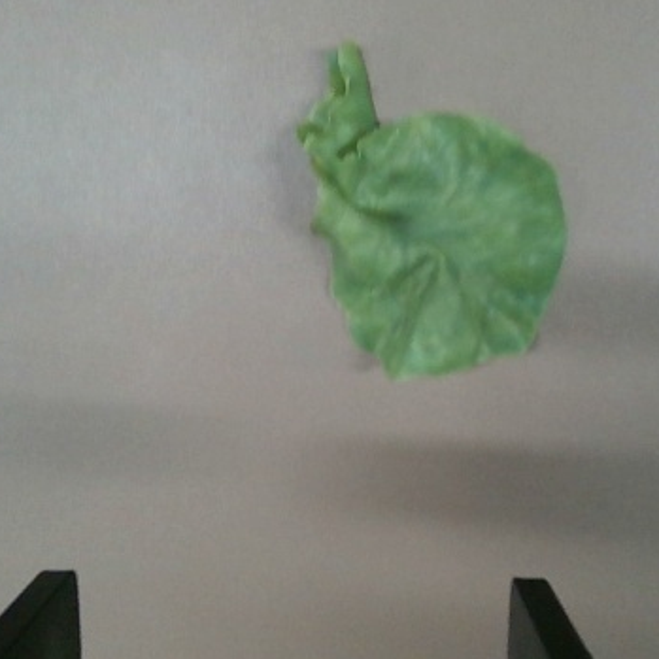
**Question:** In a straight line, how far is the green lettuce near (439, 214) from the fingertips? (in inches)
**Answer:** 7.1

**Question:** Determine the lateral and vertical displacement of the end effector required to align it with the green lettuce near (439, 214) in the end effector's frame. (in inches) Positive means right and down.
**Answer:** [1.9, -3.9]

